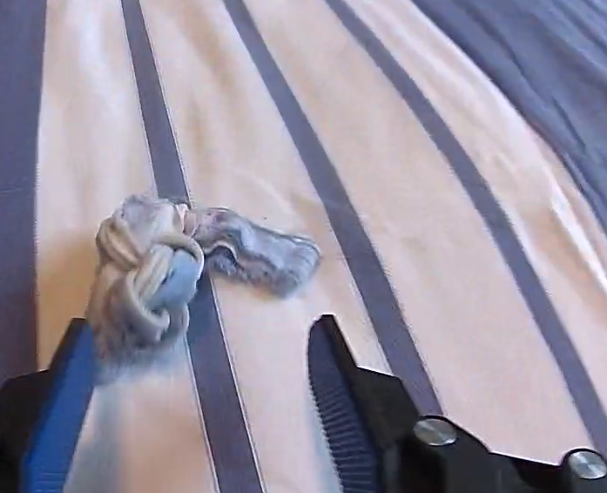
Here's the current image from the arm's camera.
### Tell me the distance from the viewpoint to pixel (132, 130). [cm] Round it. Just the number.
20

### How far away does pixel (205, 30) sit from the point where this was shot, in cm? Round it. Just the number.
24

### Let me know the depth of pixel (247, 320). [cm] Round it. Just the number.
15

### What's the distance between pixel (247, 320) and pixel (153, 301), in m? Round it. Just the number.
0.03

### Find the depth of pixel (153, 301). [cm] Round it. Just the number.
13

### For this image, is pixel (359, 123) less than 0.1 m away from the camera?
No

